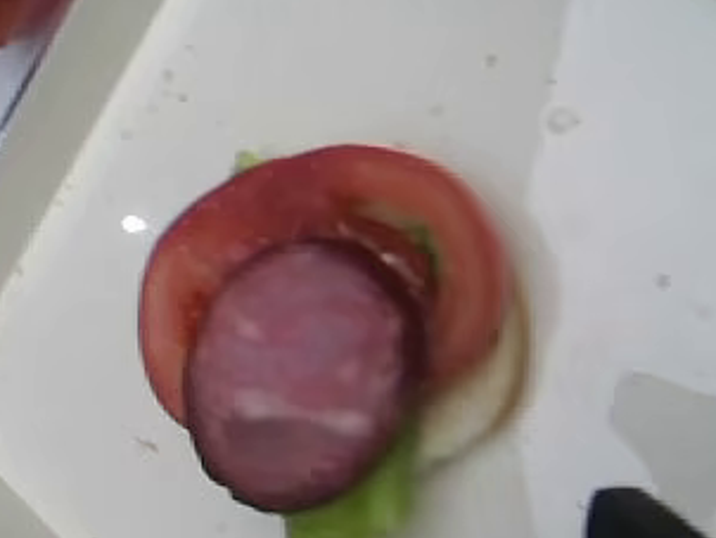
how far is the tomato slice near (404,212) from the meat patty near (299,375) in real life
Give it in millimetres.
44 millimetres
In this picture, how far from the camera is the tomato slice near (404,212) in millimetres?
260 millimetres
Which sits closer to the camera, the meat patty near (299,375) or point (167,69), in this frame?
the meat patty near (299,375)
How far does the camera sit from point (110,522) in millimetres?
320 millimetres
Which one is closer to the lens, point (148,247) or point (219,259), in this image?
point (219,259)
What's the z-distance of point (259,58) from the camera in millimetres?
307 millimetres
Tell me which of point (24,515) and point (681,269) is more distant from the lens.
point (24,515)
